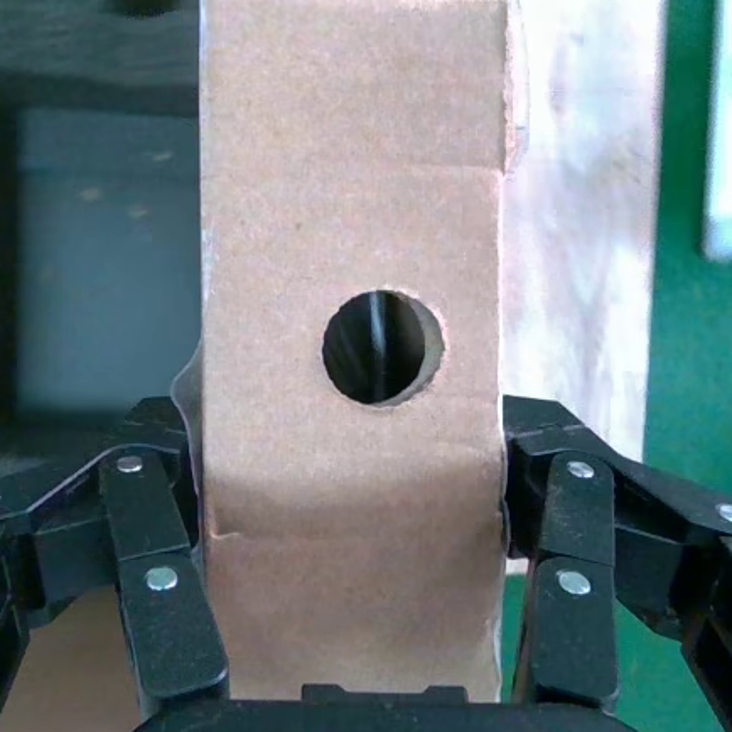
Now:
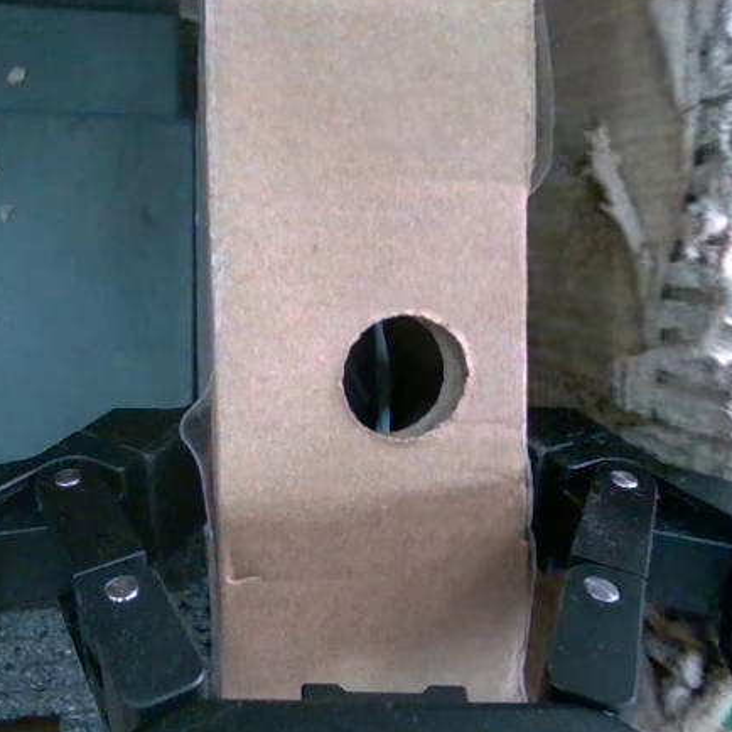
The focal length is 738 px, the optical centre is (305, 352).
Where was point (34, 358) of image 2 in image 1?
[159, 335]
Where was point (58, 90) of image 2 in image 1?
[189, 167]
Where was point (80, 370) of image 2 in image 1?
[187, 345]
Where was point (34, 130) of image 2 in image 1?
[172, 191]
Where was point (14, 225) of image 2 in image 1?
[154, 249]
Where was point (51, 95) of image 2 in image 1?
[184, 170]
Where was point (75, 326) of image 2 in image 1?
[186, 316]
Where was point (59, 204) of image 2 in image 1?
[183, 237]
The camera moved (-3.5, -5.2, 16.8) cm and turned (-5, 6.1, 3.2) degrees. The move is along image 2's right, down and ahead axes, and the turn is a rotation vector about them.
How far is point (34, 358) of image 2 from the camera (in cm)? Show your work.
In image 1: (159, 335)
Lens distortion: small
With the camera's turn undone = (159, 335) rotated by (5, -6.1, -3.2) degrees = (72, 280)
Parallax in y = 280 - 358 = -78 px
Pixels from centre = 280 - 352 = -72 px
Depth = (focal length * move down - pixels from centre * move ahead) / parallax = (738 * (-5.2) - (-72) * 16.8) / (-78) = (-3837.6 - (-1209.6)) / (-78) = -2628 / (-78) = 33.7 cm
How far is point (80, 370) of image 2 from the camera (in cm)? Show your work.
In image 1: (187, 345)
Lens distortion: small
With the camera's turn undone = (187, 345) rotated by (5, -6.1, -3.2) degrees = (102, 288)
Parallax in y = 288 - 370 = -82 px
Pixels from centre = 288 - 352 = -64 px
Depth = (focal length * move down - pixels from centre * move ahead) / parallax = (738 * (-5.2) - (-64) * 16.8) / (-82) = (-3837.6 - (-1075.2)) / (-82) = -2762.4 / (-82) = 33.7 cm
